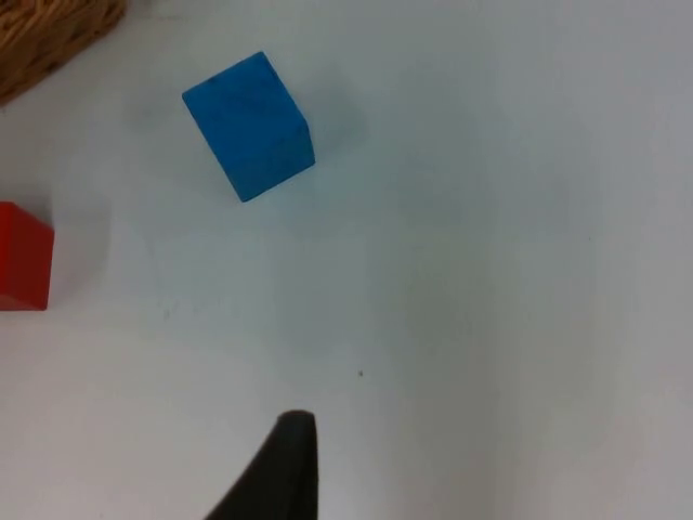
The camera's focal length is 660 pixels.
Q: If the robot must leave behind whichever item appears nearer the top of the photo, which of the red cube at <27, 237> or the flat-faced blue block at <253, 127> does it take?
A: The red cube.
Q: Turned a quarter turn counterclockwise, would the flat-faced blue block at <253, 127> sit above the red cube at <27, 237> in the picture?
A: Yes.
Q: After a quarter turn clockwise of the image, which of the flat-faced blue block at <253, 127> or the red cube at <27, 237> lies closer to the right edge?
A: The flat-faced blue block.
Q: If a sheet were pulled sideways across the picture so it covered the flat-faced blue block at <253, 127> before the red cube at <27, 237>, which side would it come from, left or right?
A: Right.
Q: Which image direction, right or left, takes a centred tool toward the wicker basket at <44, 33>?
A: Left.
